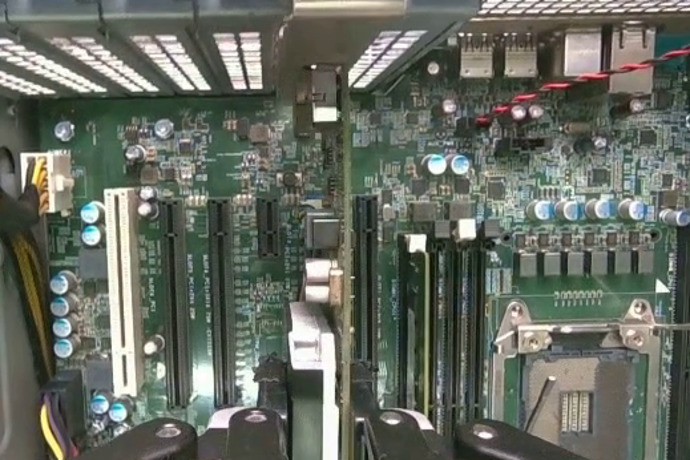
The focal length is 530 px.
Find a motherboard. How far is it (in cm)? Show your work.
Position in the image: (512, 239)
Opposite edges: (48, 234), (674, 274)
Span in the image = √((674 - 48)² + (274 - 234)²) = 627 px
Real span ≈ 27.9 cm
Distance from the camera = focal length × real span / span in the image = 530 × 27.9 / 627 = 23.6 cm
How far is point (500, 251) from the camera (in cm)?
23.0
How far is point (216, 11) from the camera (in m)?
0.115
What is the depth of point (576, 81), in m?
0.183
